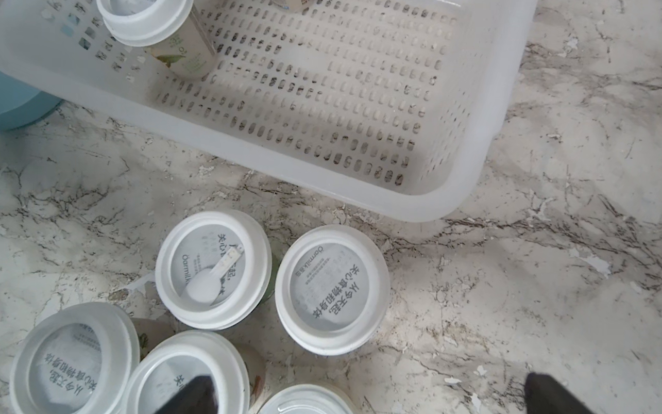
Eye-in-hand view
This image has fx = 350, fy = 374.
measured depth of pixel <122, 244> (cm): 32.2
measured depth of pixel <1, 110> (cm): 37.4
measured depth of pixel <64, 253> (cm): 33.0
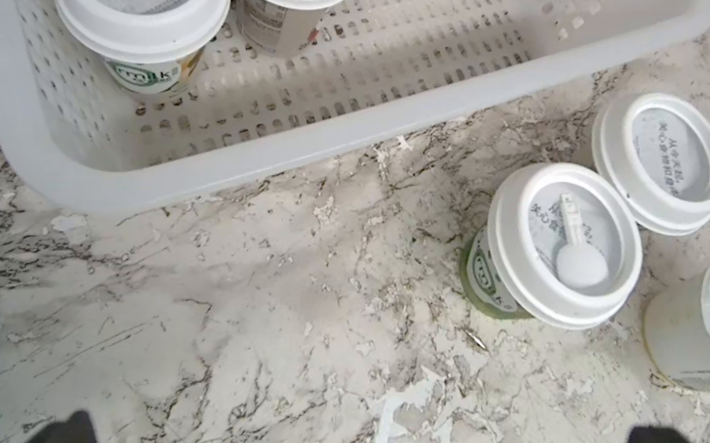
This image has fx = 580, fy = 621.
measured depth of pixel <428, 181> (cm): 33.7
measured depth of pixel <349, 359> (cm): 29.8
measured depth of pixel <698, 353> (cm): 30.3
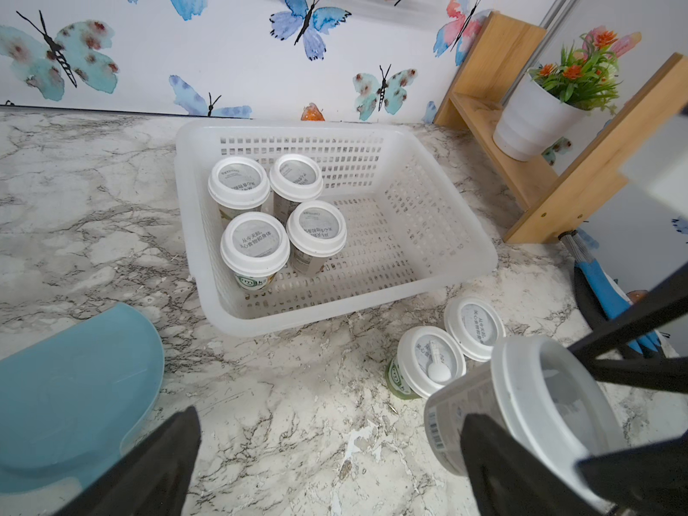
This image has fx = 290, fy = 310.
measured depth of pixel <45, 411> (cm): 23.3
measured depth of pixel <459, 59> (cm): 65.5
measured depth of pixel <410, 81> (cm): 64.8
